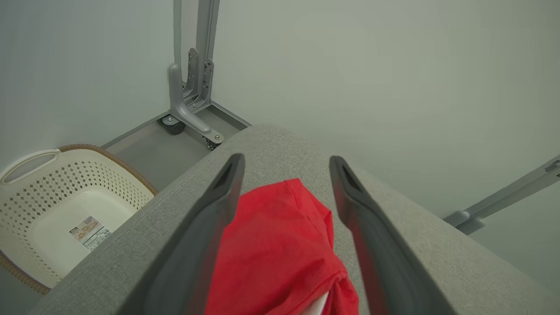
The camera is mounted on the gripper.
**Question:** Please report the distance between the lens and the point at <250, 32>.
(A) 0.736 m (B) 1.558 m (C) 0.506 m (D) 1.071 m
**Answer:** C

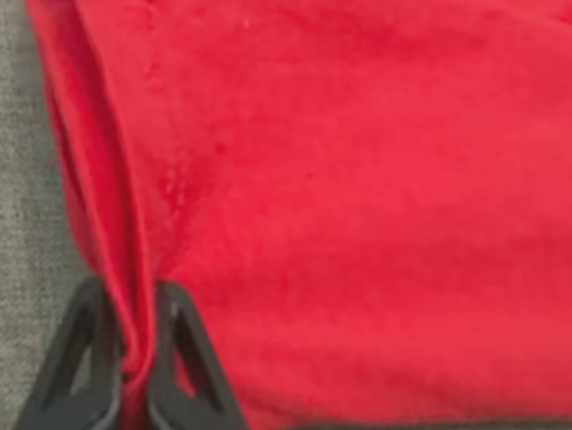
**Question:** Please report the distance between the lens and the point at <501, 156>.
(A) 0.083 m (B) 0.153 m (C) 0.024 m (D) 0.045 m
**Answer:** B

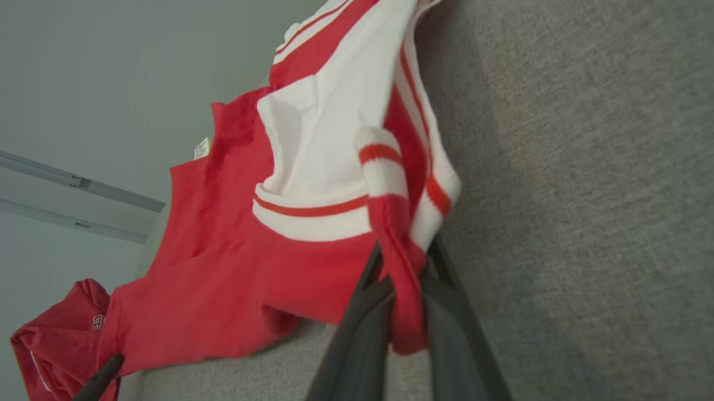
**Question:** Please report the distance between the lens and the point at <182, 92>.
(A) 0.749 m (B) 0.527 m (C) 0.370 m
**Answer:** A

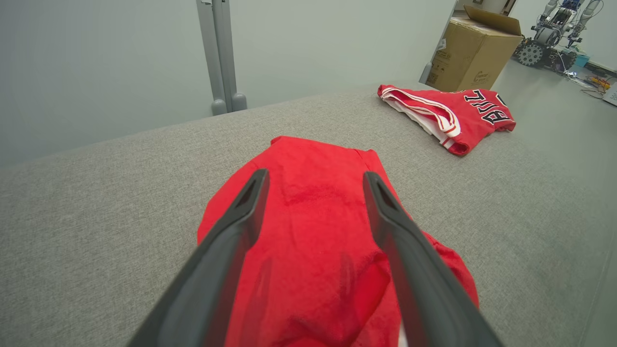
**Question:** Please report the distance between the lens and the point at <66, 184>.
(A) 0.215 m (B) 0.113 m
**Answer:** A

